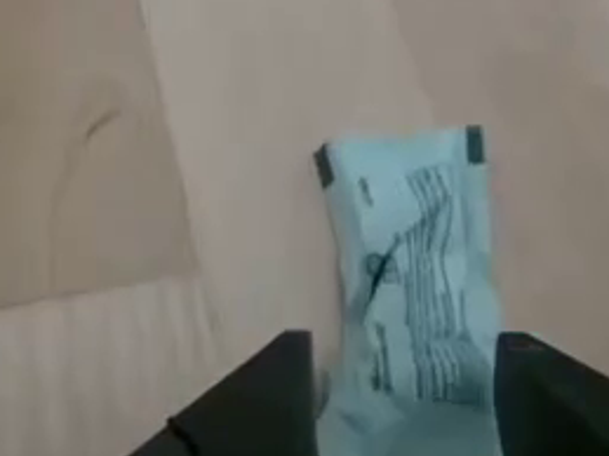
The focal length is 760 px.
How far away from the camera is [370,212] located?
0.12 m

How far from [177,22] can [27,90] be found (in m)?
0.03

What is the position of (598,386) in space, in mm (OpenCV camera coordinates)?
(33, 18, 86)

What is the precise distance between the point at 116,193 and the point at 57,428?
0.116 feet

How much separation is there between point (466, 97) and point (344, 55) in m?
0.02

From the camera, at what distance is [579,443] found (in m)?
0.08

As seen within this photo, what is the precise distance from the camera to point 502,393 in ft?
0.33

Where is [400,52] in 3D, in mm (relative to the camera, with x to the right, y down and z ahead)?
(18, -32, 139)

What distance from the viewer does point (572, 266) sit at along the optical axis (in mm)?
128

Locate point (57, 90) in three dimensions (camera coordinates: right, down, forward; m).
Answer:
(-0.039, -0.022, 0.122)

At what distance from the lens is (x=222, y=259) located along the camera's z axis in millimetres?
116

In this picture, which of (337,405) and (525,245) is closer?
(337,405)

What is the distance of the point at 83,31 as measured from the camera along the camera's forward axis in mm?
127

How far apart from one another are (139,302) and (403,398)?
0.131ft

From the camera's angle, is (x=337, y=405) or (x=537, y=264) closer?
(x=337, y=405)

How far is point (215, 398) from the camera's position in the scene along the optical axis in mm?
83

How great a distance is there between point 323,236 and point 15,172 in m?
0.05

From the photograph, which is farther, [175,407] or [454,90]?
[454,90]

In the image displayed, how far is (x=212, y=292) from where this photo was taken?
11.3 centimetres

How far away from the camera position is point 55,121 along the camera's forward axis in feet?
0.39
